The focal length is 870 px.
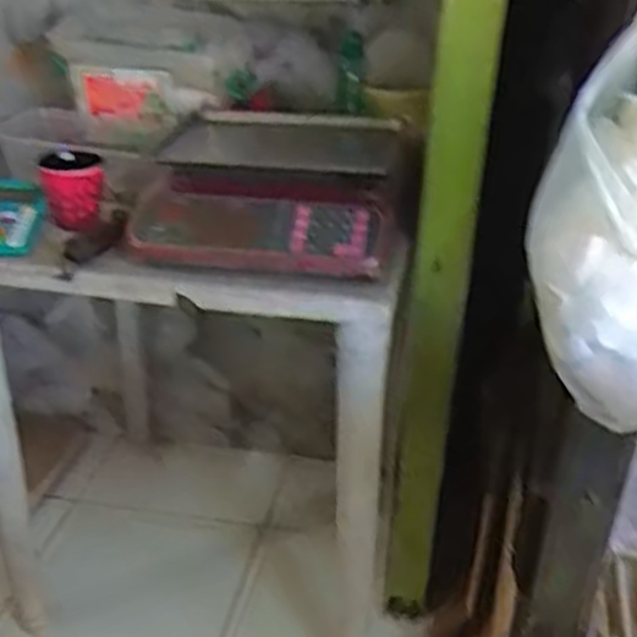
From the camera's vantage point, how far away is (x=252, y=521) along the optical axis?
1714mm

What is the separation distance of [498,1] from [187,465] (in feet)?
3.702

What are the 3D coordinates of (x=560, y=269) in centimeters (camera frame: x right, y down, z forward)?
(22.1, -4.3, 79.6)

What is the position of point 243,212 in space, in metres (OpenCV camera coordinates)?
(-0.091, -0.128, 1.097)

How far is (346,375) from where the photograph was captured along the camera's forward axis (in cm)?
106.9

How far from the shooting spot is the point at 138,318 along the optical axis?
1.665m

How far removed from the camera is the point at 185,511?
5.662ft

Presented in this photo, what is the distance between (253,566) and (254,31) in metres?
0.932

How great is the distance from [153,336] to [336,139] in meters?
0.619

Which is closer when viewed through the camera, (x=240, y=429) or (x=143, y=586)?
(x=143, y=586)

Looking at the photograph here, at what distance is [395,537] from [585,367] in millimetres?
653

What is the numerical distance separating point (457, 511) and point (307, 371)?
47.0 centimetres

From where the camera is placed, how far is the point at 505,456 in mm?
1183

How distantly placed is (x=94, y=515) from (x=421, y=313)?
0.856 meters

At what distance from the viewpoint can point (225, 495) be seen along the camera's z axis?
1752 mm

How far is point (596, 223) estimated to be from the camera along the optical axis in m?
0.754

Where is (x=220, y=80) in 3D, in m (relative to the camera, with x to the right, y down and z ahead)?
(-0.151, -0.365, 1.413)

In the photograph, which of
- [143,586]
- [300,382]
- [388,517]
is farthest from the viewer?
[300,382]

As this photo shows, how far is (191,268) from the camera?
1.053 metres

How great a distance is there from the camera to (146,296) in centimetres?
106.0

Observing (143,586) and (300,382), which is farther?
(300,382)

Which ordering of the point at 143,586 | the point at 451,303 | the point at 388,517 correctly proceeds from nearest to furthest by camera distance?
the point at 451,303 < the point at 388,517 < the point at 143,586

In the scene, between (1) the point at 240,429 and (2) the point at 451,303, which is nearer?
(2) the point at 451,303
